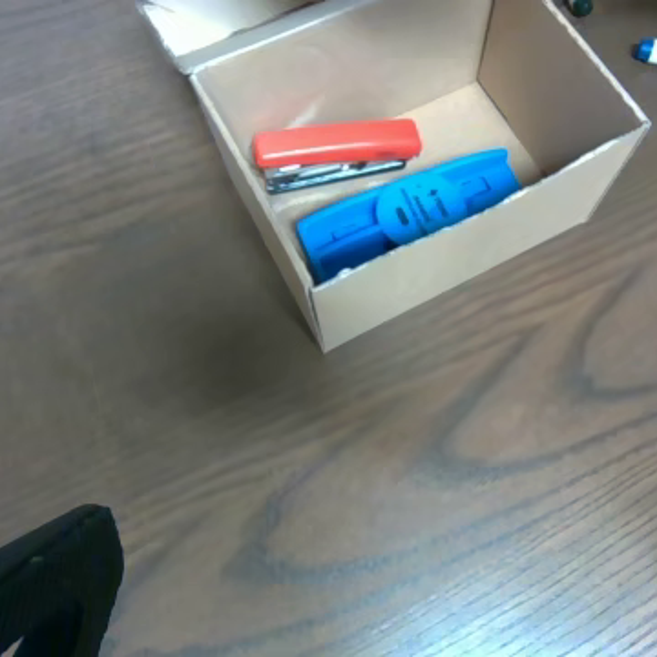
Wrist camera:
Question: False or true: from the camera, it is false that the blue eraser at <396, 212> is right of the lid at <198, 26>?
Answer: False

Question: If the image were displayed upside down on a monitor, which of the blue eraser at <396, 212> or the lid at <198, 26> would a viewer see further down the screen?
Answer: The lid

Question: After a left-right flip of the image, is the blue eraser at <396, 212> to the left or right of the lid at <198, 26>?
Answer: Left

